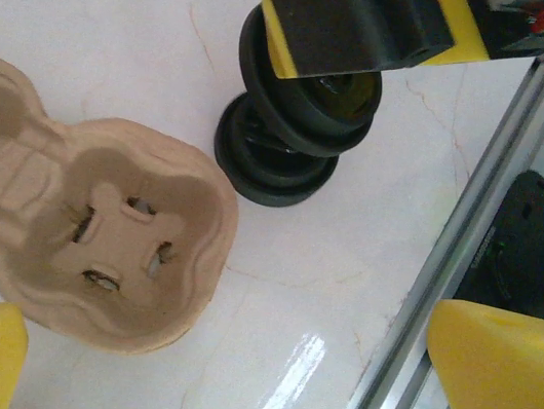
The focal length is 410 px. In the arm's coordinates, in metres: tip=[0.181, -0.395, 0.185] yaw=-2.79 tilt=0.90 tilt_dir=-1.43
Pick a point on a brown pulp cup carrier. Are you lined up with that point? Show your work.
Brown pulp cup carrier: pixel (103, 221)
Spot straight below the gripper: (172, 338)
Offset right in the image: about -0.037 m
Offset up in the image: about 0.064 m
Image right, in the arm's axes = (cos(yaw), sin(yaw)) = (cos(-2.79), sin(-2.79)) = (-0.939, -0.344)
Image up, in the arm's axes = (-sin(yaw), cos(yaw)) = (0.344, -0.939)
Move = offset right * image right + offset up * image up = -0.037 * (-0.939, -0.344) + 0.064 * (0.344, -0.939) = (0.057, -0.047) m
New position = tip + move = (0.181, -0.395) + (0.057, -0.047) = (0.238, -0.442) m
Distance to move = sqrt(0.057^2 + (-0.047)^2) = 0.074 m
Lined up (within 0.02 m)? 0.074 >= 0.02, so no
